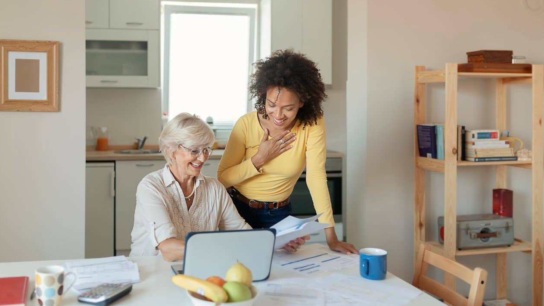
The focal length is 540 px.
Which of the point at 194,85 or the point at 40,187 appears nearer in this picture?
the point at 40,187

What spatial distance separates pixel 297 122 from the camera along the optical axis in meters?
2.30

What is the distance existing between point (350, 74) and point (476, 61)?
2.27 feet

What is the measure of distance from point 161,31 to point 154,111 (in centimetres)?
72

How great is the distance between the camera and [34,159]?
301cm

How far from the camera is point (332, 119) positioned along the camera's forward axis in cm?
495

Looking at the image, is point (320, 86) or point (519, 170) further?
point (519, 170)

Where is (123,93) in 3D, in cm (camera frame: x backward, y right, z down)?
(-471, -130, -52)

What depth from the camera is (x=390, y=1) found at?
3016 mm

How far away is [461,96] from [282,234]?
6.25 ft

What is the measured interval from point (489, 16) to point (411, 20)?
51cm

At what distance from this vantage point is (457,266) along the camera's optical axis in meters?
1.71

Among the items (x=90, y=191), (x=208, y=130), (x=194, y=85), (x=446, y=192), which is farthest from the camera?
(x=194, y=85)

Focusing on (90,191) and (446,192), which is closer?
(446,192)

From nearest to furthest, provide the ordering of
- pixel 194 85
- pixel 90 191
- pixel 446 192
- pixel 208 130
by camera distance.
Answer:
pixel 208 130
pixel 446 192
pixel 90 191
pixel 194 85

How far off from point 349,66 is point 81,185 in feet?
5.57

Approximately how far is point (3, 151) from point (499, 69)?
275 cm

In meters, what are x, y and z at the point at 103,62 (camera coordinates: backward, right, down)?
(-4.37, -1.37, -0.73)

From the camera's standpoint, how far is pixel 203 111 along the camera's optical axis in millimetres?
4970

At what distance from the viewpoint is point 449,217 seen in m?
2.81

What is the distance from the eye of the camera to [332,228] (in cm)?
210

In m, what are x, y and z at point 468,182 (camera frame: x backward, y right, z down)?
(-3.20, 1.17, 0.18)

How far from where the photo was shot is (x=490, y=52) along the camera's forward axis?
9.45 feet
